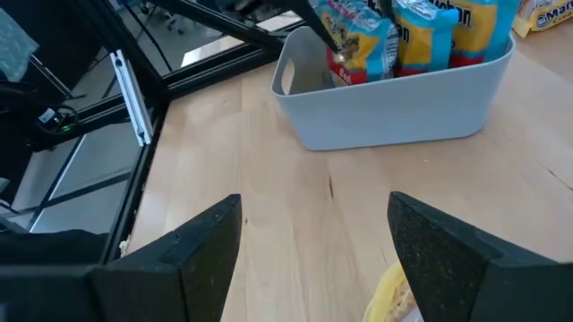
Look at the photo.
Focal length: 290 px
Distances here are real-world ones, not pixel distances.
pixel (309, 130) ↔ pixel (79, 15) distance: 0.385 metres
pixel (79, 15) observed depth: 0.414 metres
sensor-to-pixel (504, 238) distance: 0.203 metres
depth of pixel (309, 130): 0.289 metres
